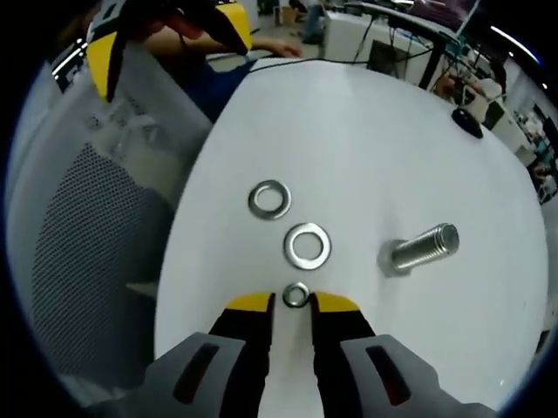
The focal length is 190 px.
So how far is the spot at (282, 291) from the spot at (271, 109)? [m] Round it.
roughly 0.20 m
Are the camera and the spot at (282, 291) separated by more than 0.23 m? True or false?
False
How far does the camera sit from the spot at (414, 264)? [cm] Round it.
Maybe 10 cm.
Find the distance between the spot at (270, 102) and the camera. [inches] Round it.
Estimated at 8 in.
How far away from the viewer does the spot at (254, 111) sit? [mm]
Estimated at 204 mm.
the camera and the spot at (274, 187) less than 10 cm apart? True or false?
False
